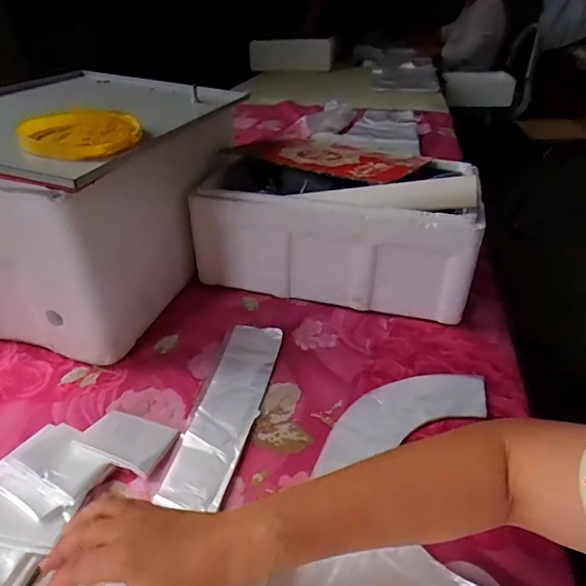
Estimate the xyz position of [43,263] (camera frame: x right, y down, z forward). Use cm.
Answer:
(-27.1, -3.2, 49.7)

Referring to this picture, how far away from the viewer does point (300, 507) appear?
0.309 m

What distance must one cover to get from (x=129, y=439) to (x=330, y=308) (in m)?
0.326

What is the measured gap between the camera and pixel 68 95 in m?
0.765

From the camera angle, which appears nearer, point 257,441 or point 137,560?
point 137,560

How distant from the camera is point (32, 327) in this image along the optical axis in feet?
1.872

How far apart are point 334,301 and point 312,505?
0.386 m

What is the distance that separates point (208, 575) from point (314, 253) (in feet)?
1.392

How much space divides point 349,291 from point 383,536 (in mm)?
378

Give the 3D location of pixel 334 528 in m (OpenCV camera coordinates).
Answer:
(0.028, 0.157, 0.308)

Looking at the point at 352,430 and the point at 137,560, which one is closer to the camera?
the point at 137,560

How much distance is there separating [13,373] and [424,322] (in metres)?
0.535

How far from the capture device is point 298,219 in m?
0.605

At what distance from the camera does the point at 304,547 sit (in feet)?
0.982

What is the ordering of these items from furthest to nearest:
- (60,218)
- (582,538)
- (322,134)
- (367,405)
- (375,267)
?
(322,134), (375,267), (367,405), (60,218), (582,538)

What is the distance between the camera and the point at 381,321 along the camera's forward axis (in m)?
0.653

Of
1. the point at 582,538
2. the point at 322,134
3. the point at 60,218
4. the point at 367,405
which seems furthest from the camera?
the point at 322,134

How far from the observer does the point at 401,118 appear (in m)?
1.543

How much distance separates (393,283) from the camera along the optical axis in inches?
24.88

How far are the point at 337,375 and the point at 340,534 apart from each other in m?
0.266

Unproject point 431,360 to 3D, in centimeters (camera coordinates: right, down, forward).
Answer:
(17.5, 8.5, 58.8)

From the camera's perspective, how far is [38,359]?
22.99 inches

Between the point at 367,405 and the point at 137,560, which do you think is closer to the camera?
the point at 137,560
